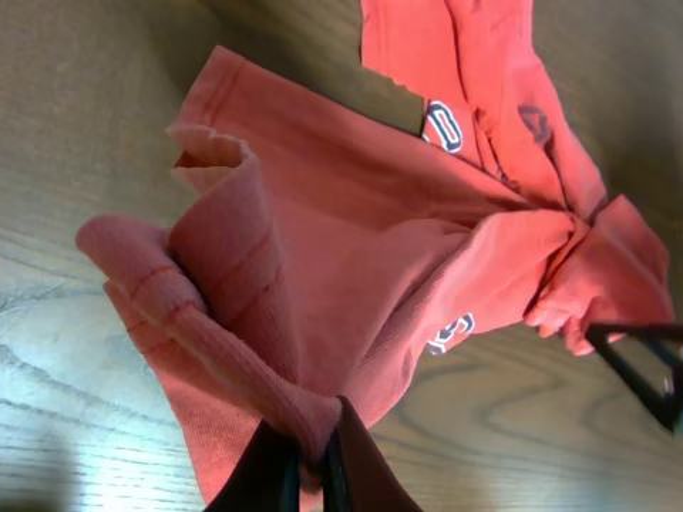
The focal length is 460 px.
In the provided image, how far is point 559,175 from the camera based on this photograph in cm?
39.8

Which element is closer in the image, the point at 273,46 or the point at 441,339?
the point at 273,46

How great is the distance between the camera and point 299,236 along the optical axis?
289mm

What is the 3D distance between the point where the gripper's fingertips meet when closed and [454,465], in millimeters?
367

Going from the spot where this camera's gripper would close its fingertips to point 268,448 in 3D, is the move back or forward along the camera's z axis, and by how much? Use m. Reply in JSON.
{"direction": "back", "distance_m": 0.027}

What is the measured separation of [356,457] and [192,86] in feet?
0.895

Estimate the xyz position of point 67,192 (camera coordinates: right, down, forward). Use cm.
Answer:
(-16.1, -3.7, 26.0)

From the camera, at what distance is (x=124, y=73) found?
0.881ft

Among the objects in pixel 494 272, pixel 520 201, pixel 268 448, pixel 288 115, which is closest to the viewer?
pixel 268 448

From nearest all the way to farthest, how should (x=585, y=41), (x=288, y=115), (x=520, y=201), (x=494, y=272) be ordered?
(x=288, y=115) < (x=494, y=272) < (x=520, y=201) < (x=585, y=41)

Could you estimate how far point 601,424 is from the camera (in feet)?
1.624

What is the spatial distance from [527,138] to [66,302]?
35.6 cm

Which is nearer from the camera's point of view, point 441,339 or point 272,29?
point 272,29

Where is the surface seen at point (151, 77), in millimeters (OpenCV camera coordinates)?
(-117, -110, 275)

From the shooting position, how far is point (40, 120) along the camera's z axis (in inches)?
9.88

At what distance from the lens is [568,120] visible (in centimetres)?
43.5

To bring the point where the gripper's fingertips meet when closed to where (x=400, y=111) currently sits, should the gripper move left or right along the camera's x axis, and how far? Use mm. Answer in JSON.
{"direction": "right", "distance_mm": 52}

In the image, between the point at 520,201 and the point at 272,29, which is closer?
the point at 272,29

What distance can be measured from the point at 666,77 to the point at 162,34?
49.2 cm

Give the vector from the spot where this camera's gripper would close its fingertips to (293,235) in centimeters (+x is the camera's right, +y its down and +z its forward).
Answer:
(-2.3, -4.7, 19.3)

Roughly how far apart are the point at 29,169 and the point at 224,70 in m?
0.130

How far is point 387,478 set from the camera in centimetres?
6.1

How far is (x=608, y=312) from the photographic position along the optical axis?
408 mm

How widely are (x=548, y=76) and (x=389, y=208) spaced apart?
21.3 centimetres

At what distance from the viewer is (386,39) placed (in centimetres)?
34.3

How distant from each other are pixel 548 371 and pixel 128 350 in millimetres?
376

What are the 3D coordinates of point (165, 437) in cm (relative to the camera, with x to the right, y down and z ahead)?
(-11.7, 12.1, 29.8)
